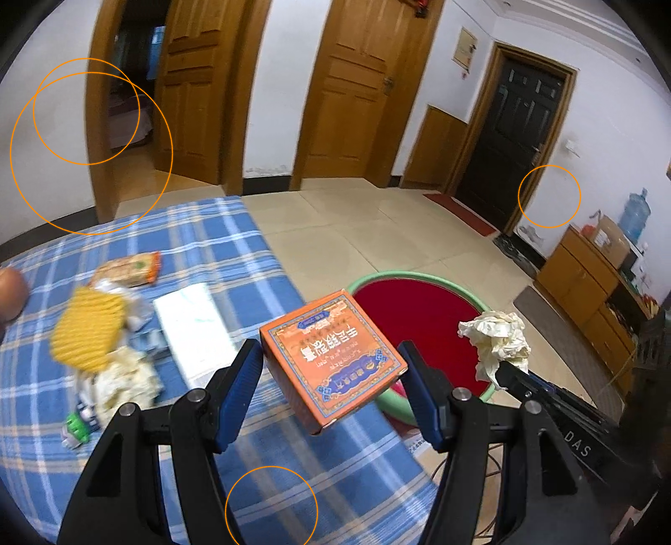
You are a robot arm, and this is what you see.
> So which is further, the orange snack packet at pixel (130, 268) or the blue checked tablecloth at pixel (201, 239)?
the blue checked tablecloth
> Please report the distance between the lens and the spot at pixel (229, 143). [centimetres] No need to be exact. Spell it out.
one hundred thirty-two centimetres
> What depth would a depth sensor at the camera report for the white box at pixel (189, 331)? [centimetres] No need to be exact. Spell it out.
eighteen centimetres
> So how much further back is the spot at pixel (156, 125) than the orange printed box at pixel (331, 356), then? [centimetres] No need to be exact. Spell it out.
one hundred thirty-six centimetres
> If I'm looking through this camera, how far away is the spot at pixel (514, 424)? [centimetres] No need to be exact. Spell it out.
six centimetres
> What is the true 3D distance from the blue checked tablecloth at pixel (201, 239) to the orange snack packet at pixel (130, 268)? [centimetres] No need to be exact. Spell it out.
eleven centimetres
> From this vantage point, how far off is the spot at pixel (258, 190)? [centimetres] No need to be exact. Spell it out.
one hundred sixty-one centimetres
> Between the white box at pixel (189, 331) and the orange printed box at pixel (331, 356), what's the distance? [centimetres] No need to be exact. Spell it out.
fourteen centimetres
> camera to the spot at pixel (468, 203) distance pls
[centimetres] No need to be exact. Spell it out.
two hundred fifty-six centimetres
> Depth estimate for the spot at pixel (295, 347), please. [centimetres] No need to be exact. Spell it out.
ten centimetres
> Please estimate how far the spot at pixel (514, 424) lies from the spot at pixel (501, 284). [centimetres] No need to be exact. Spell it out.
one hundred seventy-nine centimetres
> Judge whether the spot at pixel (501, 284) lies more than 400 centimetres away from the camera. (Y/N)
N
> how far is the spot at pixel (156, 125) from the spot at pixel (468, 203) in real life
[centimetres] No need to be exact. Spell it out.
three hundred twenty centimetres
